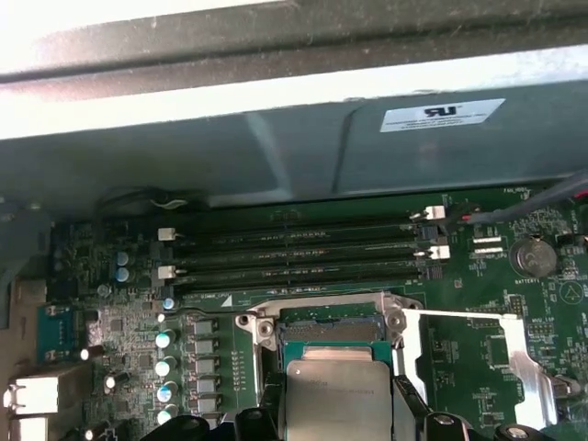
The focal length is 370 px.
The coin battery at pixel (530, 255) closer than the cpu cover at pixel (530, 372)? Format: JSON
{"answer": false}

The case wall at pixel (276, 155) closer than pixel (513, 390)? Format: JSON
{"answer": true}

what is distance of pixel (90, 427) to the camera
(in centimetres) Format: JSON
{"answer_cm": 19.8}

